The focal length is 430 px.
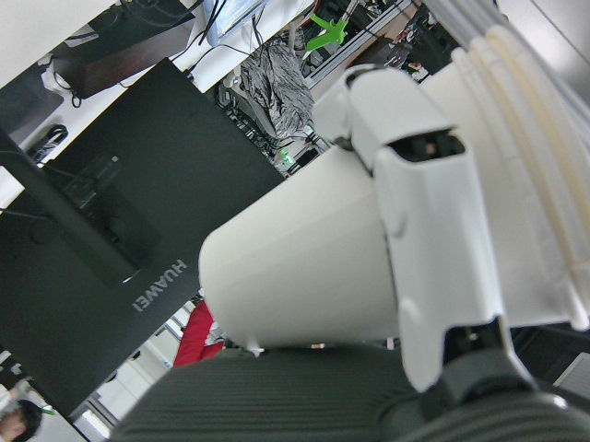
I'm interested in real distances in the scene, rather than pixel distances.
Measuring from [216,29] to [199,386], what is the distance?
0.88m

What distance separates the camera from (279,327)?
12.1 centimetres

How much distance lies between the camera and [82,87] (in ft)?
2.08

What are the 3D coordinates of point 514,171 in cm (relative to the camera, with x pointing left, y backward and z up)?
(-4.4, -8.6, 1.1)

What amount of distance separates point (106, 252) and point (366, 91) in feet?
1.90

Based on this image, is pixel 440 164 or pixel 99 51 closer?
pixel 440 164

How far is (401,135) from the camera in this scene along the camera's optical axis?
0.08 meters

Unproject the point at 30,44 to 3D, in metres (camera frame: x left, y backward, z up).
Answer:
(0.300, -0.481, 0.203)

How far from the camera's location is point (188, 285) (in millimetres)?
669

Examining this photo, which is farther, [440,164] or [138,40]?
[138,40]

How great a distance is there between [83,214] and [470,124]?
0.61m

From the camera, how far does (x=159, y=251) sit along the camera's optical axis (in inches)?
26.25

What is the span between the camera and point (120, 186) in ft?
2.20

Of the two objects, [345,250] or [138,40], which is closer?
[345,250]

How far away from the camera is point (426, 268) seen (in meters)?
0.08

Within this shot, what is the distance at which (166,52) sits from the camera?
72.7 centimetres

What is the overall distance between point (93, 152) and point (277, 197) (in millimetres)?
645

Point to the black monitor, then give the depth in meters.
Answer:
(138,276), 0.667 meters
